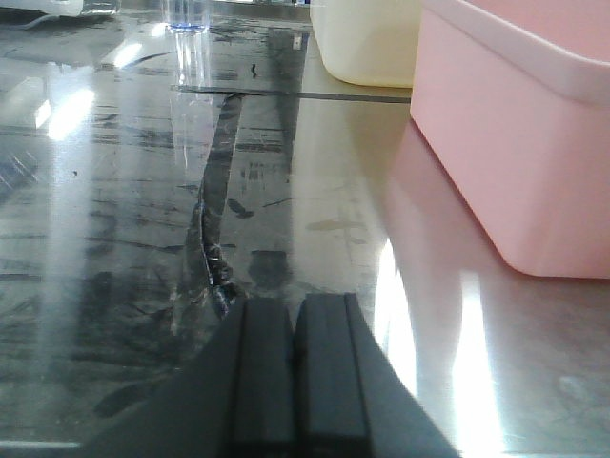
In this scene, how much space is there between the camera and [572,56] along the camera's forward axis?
17.8cm

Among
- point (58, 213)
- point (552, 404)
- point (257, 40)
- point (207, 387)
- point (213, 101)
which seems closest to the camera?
point (207, 387)

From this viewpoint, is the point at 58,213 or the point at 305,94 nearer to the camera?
the point at 58,213

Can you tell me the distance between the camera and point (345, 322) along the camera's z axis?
90 mm

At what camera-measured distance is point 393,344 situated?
18.9 cm

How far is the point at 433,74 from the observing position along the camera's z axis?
0.344 metres

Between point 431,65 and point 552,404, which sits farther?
point 431,65

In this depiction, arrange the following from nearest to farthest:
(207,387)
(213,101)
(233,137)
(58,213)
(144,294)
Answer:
(207,387) → (144,294) → (58,213) → (233,137) → (213,101)

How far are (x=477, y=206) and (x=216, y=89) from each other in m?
0.266

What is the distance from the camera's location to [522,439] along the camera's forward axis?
0.521ft

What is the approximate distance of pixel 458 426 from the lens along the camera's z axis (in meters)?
0.161

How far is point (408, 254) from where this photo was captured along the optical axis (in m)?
0.241

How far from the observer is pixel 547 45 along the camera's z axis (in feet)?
0.629

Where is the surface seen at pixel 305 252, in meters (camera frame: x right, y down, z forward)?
(0.004, 0.023, 0.236)

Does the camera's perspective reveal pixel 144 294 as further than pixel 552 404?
Yes

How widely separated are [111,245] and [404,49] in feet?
1.081

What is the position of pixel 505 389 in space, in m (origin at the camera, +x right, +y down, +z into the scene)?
(0.077, 0.068, 0.175)

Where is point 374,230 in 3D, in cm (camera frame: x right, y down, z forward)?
(4.2, 1.3, 25.7)

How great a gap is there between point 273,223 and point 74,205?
108 mm

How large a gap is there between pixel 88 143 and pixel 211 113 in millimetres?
102

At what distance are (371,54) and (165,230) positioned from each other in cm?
29.2

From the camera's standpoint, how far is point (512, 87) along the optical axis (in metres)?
0.227

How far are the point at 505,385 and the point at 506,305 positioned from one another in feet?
0.152
